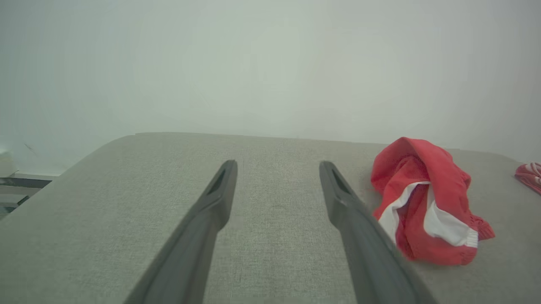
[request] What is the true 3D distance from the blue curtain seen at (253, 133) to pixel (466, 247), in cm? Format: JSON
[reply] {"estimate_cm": null}
[request] In terms of distance to the camera, which is greater: pixel (259, 251) or pixel (289, 152)? Format: JSON
[reply] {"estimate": "pixel (289, 152)"}
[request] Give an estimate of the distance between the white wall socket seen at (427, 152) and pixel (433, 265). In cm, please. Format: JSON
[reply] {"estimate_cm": null}
[request] Let me know the depth of the red garment seen at (427, 202). In cm, please. Format: JSON
[reply] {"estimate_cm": 20.3}
